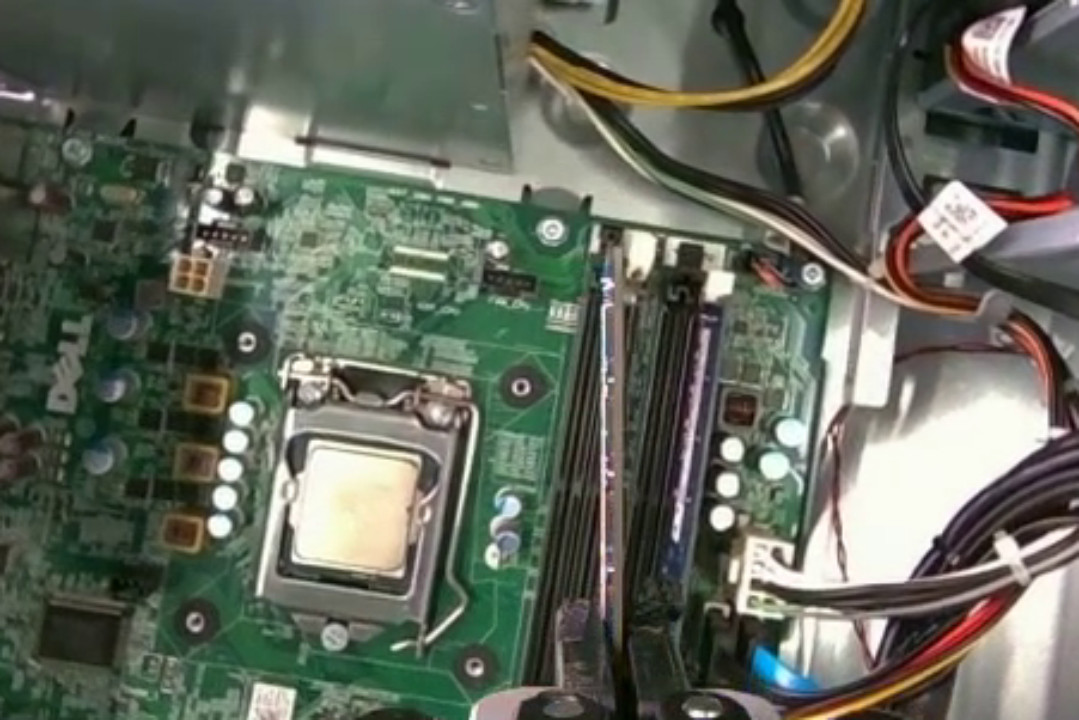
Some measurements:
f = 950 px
Prompt: Does the CPU socket fit in 80 mm of space side to side?
Response: Yep.

Prompt: Need the CPU socket's length. Use a full sentence.
Response: In the real world, the longest dimension of the CPU socket is about 71 mm.

Prompt: How far is the motherboard at pixel (x=250, y=479) from me, looking through this camera? Use a full sentence.
Response: In this image, the depth of the motherboard at pixel (x=250, y=479) is roughly 252 mm.

